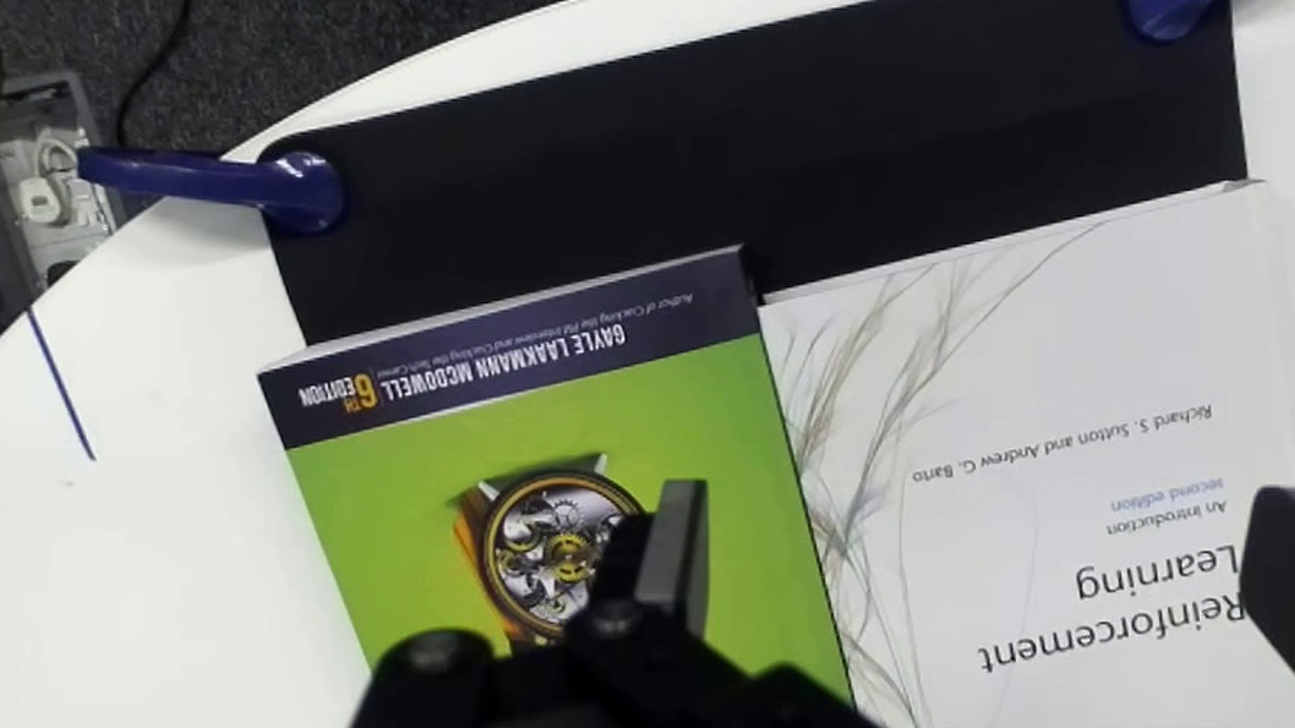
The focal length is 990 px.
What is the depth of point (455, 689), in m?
0.102
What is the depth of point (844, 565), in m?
0.368
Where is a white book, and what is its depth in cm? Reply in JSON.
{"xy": [1025, 448], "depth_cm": 35.8}
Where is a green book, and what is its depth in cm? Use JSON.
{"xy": [548, 434], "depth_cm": 35.1}
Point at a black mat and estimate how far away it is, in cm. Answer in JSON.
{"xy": [765, 152], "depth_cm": 37.6}
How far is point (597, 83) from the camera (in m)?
0.372
